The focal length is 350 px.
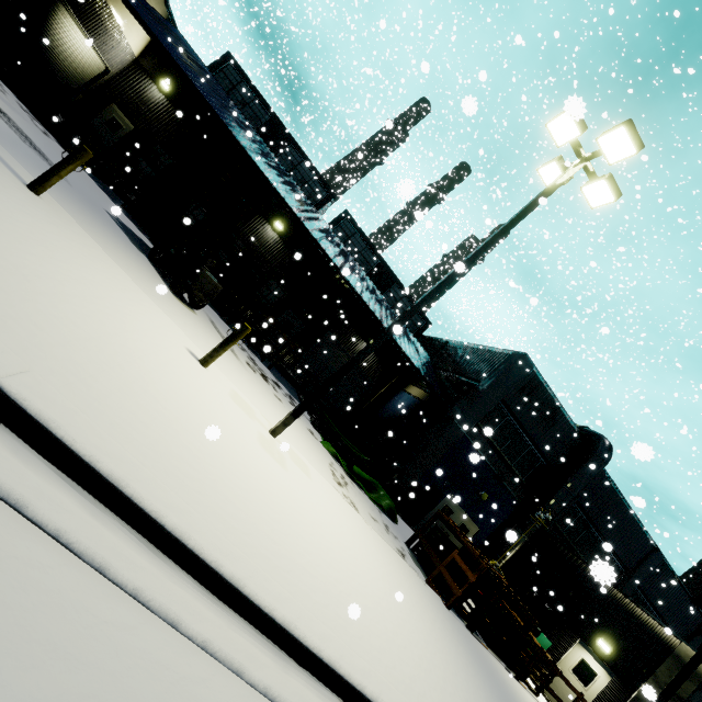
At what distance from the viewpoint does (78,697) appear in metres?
1.74

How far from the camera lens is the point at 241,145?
15.0 meters

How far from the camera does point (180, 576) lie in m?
2.74

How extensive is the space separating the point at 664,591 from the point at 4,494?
33357mm

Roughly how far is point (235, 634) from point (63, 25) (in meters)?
23.5

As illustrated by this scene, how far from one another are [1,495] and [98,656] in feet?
3.59

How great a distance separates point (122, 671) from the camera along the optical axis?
6.52ft

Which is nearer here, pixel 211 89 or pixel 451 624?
pixel 451 624

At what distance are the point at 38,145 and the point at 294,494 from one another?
12.3 meters

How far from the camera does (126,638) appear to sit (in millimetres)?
2139

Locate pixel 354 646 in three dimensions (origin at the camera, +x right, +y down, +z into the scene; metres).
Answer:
(0.04, 3.20, 3.80)

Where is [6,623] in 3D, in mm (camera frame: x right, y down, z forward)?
(-1683, 1330, 1713)

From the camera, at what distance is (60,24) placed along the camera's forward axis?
15070mm

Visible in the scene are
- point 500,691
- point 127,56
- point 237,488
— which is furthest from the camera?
point 127,56

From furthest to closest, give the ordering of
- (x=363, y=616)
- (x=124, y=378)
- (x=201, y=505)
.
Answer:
(x=363, y=616) → (x=124, y=378) → (x=201, y=505)

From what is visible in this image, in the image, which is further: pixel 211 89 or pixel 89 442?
pixel 211 89

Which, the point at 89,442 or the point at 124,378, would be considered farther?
the point at 124,378

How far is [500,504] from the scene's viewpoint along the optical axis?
18766 millimetres

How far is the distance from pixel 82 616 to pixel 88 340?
2.80 metres

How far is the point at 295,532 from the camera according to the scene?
4.71 m

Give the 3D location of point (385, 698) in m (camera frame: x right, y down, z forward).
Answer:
(0.34, 3.45, 3.49)

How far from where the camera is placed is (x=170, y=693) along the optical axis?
2.12 m

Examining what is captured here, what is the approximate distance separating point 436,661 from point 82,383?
21.4ft
